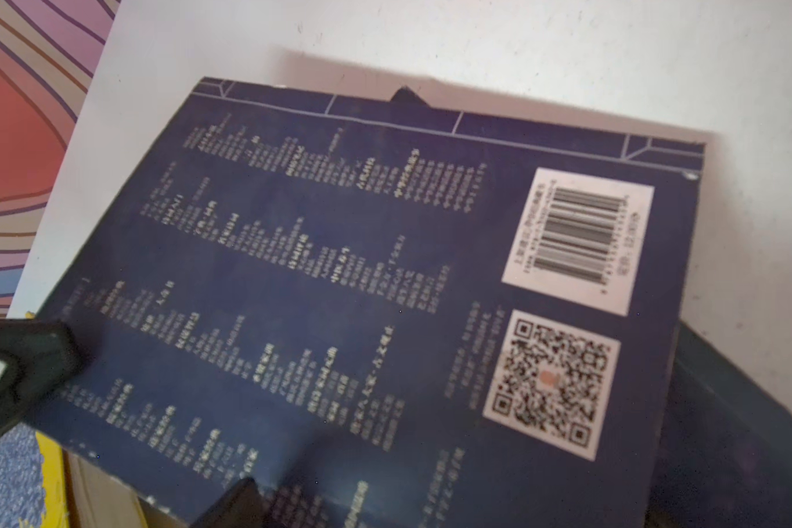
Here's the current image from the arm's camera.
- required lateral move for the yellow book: left
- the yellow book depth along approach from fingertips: 84 mm
